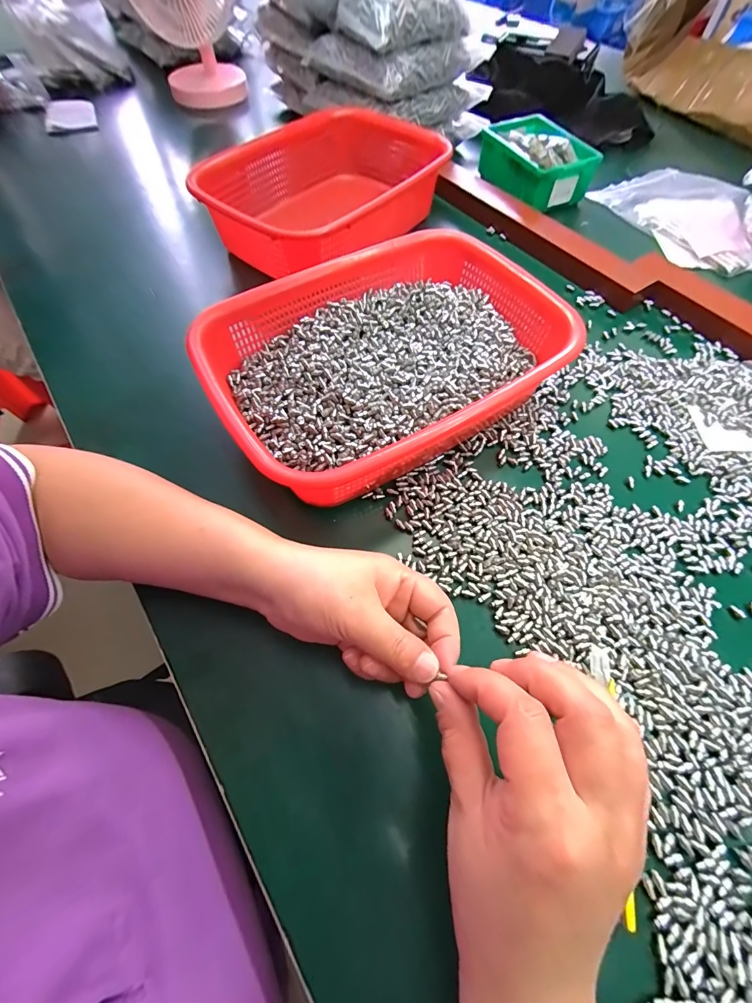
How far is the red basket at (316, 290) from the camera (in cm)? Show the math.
Endpoints: (230, 436), (540, 281)
Actual size ≈ 30.2 cm
Size in pixels = sqrt((540 - 230)^2 + (436 - 281)^2) = 347 px
Focal length ≈ 390 px
Distance from the camera = focal length * actual size / size in pixels = 390 * 30.2 / 347 = 33.9 cm
